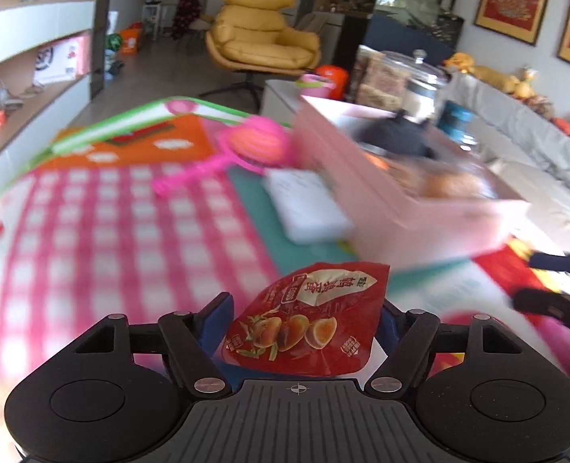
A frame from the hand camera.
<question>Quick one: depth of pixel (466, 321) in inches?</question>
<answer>7.6 inches</answer>
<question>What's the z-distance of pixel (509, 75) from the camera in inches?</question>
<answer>63.6 inches</answer>
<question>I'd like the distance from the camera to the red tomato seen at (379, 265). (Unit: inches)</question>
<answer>No red tomato visible</answer>
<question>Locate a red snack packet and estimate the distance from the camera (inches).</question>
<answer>(309, 318), 5.1 inches</answer>
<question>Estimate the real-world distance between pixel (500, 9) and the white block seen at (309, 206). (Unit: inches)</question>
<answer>111.0 inches</answer>
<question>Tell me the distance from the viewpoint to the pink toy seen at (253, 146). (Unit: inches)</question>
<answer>10.9 inches</answer>
